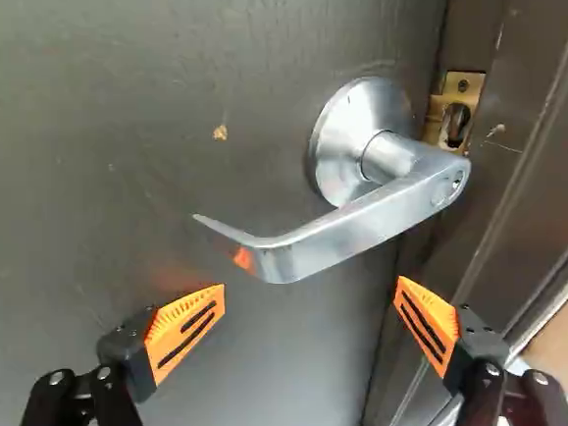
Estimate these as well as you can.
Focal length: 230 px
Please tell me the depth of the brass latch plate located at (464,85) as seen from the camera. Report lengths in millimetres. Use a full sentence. The range from the camera to the brass latch plate located at (464,85) is 142 mm.
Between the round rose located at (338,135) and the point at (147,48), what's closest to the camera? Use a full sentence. In the comparison between the round rose located at (338,135) and the point at (147,48), the closer to the camera is the point at (147,48).
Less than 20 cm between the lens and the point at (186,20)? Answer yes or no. Yes
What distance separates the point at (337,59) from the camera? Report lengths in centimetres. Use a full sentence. The point at (337,59) appears at a camera distance of 13.4 cm.
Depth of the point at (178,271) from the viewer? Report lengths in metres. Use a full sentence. In this image, the depth of the point at (178,271) is roughly 0.145 m.
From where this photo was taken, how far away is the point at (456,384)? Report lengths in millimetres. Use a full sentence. The camera is separated from the point at (456,384) by 101 mm.
